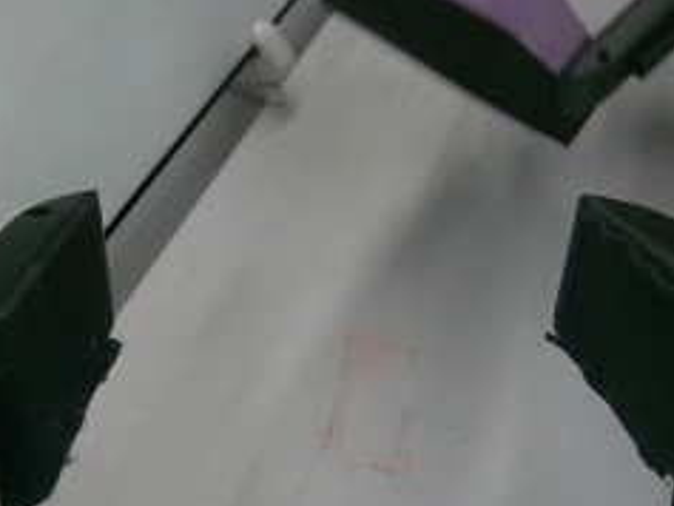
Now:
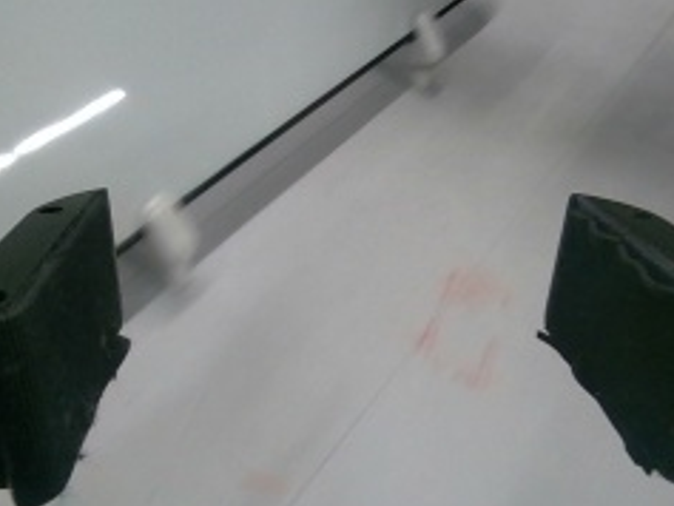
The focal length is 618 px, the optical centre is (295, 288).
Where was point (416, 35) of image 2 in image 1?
[258, 49]
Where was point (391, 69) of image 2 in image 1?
[240, 91]
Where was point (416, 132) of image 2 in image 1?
[281, 162]
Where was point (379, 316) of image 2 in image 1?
[276, 417]
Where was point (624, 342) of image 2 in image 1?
on the gripper
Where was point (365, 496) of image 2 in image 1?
out of view
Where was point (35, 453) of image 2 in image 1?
on the gripper
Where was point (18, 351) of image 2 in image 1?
on the gripper
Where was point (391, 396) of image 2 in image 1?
out of view
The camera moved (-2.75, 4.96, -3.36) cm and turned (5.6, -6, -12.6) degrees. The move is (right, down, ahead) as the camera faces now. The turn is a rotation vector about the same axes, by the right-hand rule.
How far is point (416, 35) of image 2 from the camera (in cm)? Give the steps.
In image 1: (258, 49)
Lens distortion: small
With the camera's turn undone = (258, 49) rotated by (-5.6, 6, 12.6) degrees = (367, 120)
Parallax in y = 120 - 35 = 85 px
Pixels from centre = 120 - 288 = -168 px
Depth = (focal length × move down - pixels from centre × move ahead) / parallax = (618 × 4.96 - (-168) × (-3.36)) / 85 = (3065.28 - 564.48) / 85 = 2500.8 / 85 = 29.4 cm
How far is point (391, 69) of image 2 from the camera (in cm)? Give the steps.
In image 1: (240, 91)
Lens distortion: small
With the camera's turn undone = (240, 91) rotated by (-5.6, 6, 12.6) degrees = (342, 155)
Parallax in y = 155 - 69 = 86 px
Pixels from centre = 155 - 288 = -133 px
Depth = (focal length × move down - pixels from centre × move ahead) / parallax = (618 × 4.96 - (-133) × (-3.36)) / 86 = (3065.28 - 446.88) / 86 = 2618.4 / 86 = 30.4 cm
